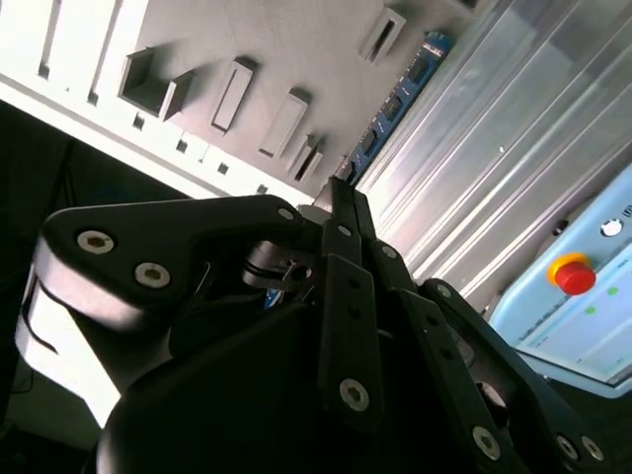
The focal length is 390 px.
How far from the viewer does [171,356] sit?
0.074 meters

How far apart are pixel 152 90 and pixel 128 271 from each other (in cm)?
27.6

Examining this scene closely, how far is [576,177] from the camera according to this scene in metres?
0.344

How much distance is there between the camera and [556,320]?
0.383m

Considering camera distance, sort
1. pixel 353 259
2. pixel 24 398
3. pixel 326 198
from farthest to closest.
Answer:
pixel 24 398, pixel 326 198, pixel 353 259

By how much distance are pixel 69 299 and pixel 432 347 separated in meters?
0.074

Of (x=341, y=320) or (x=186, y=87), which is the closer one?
(x=341, y=320)

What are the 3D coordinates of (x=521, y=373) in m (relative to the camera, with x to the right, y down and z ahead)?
(0.053, 0.036, 0.100)

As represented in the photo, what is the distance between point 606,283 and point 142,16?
1.499 ft

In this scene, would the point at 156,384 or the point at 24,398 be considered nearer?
the point at 156,384

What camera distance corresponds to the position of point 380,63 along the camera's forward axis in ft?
0.967

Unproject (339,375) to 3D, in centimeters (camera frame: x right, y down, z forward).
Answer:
(0.4, 2.5, 7.0)

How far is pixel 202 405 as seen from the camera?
0.198 ft

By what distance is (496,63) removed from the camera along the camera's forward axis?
29.8 cm

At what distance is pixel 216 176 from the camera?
1.165 ft

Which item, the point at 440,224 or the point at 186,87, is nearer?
the point at 186,87

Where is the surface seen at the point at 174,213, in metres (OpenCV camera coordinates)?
(-0.033, -0.005, 0.093)

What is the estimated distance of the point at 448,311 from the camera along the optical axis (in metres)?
0.118

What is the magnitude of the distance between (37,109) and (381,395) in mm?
380

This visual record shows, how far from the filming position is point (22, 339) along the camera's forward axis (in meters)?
0.087

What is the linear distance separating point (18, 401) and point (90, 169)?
121.0 centimetres

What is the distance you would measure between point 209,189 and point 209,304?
0.279 meters

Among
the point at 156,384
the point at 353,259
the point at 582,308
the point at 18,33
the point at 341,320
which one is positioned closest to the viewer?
the point at 156,384
